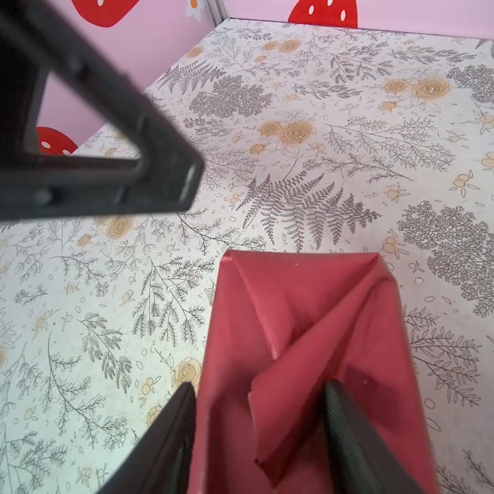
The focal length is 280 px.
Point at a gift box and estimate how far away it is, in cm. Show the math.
Location: (307, 321)
Endpoints: (202, 372), (415, 372)
Span in pixels = 415 − 202 = 213 px
True span ≈ 7.8 cm
Depth = focal length × true span ÷ span in pixels = 280 × 7.8 ÷ 213 = 10.3 cm
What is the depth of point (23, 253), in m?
0.41
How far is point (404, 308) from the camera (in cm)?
22.9
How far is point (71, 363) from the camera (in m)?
0.29
